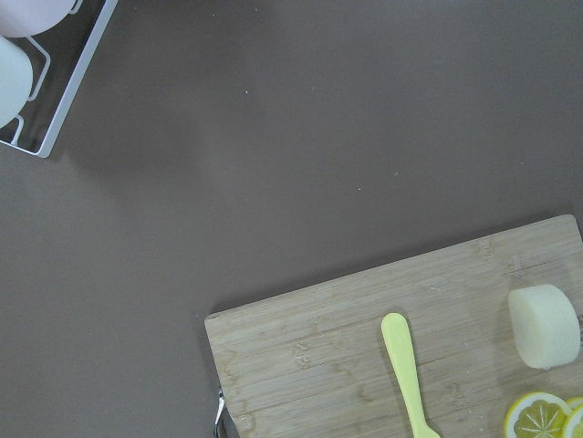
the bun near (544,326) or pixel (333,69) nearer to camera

bun near (544,326)

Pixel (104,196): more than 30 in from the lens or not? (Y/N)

N

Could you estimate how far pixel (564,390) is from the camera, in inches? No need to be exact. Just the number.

14

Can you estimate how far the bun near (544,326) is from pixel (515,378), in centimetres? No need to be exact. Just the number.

6

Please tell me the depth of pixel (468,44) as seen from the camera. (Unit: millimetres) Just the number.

388

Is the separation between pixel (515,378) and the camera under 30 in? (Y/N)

Y

